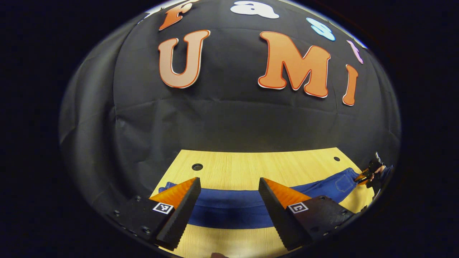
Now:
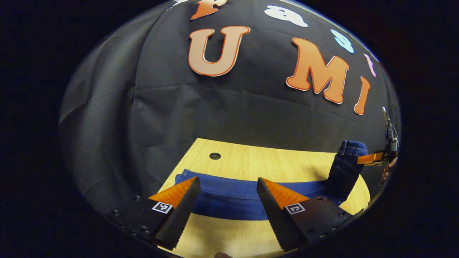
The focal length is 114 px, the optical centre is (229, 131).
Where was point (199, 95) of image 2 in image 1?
[175, 108]
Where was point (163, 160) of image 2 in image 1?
[154, 174]
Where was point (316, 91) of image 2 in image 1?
[295, 88]
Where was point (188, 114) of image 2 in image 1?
[167, 128]
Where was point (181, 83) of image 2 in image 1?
[156, 98]
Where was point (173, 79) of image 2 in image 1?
[148, 94]
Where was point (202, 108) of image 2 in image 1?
[179, 121]
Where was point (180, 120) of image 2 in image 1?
[161, 134]
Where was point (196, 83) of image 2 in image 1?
[170, 96]
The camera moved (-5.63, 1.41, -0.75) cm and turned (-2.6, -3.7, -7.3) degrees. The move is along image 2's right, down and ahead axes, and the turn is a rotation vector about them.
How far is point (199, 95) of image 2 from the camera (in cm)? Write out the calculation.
In image 1: (175, 108)
Lens distortion: too large to triangulate
Depth by eye: about 41.9 cm
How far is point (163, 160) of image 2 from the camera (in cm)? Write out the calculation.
In image 1: (154, 174)
Lens distortion: too large to triangulate
Depth by eye: about 61.0 cm
